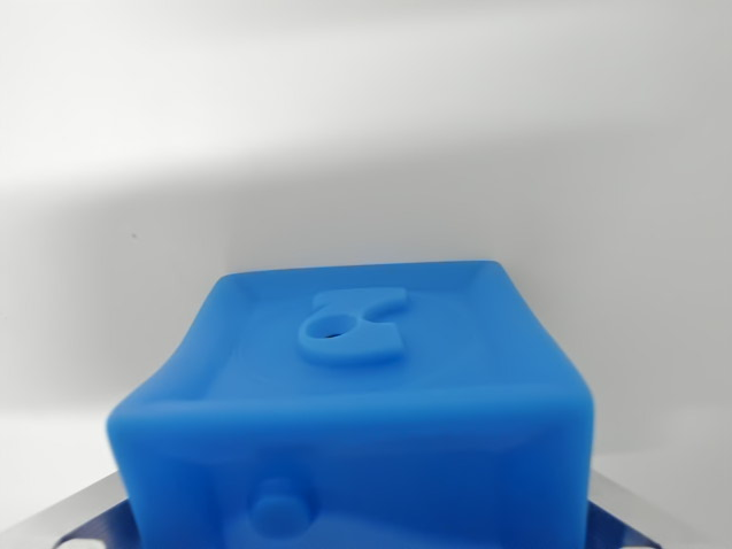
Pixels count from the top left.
> depth from camera for the surface at (696, 233)
Answer in cm.
10.9cm
> Depth of the surface at (391, 178) from the viewer in cm?
10.7cm
> Give me the depth of the surface at (507, 221). Answer in cm.
10.9cm
> Looking at this photo, what's the depth of the surface at (6, 40) in cm?
10.2cm
> Along the viewing direction, how far away is the surface at (344, 172) in cm?
10.7cm
